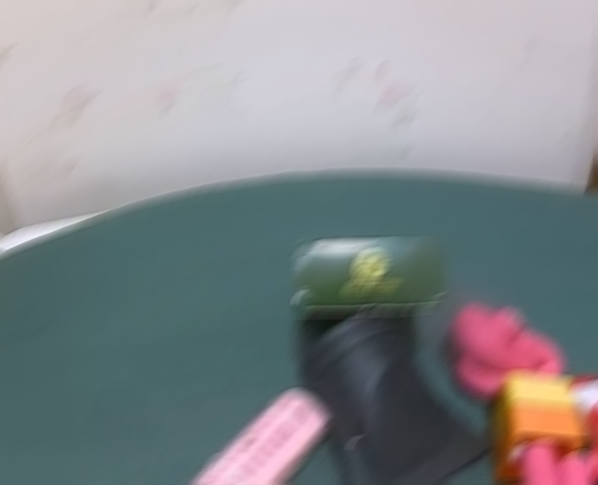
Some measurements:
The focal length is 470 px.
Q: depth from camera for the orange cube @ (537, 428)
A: 160 mm
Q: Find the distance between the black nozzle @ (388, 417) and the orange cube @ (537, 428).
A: 62 mm
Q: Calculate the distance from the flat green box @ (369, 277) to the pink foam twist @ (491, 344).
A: 68 mm
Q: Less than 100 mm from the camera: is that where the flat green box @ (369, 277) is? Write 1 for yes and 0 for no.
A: 0
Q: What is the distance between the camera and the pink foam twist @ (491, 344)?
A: 204 mm
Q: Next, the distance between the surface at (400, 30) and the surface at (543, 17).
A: 195 mm
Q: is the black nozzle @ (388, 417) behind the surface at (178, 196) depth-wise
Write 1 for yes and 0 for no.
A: 0
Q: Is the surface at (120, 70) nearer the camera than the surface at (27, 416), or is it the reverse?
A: the surface at (27, 416)
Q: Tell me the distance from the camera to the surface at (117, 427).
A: 207 mm
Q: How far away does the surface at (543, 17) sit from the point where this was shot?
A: 511 mm
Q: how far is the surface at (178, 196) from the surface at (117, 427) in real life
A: 189 mm
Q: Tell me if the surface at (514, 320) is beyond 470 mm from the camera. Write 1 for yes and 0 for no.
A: 0
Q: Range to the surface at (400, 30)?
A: 526 mm
